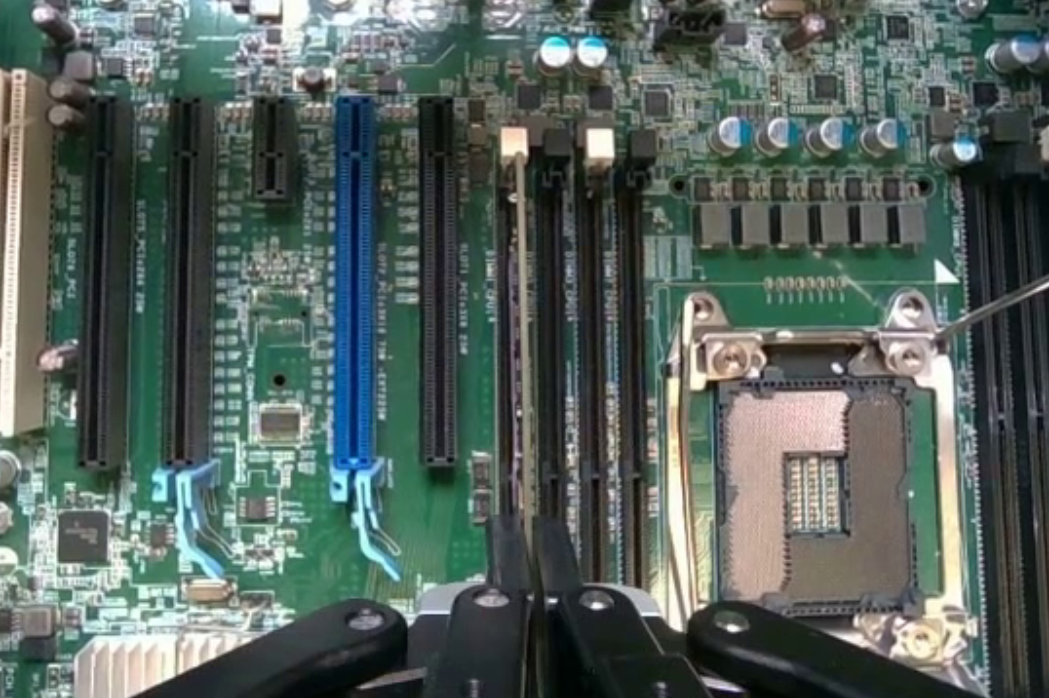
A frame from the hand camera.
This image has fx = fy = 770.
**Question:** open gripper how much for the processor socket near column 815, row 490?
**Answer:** 0.049 m

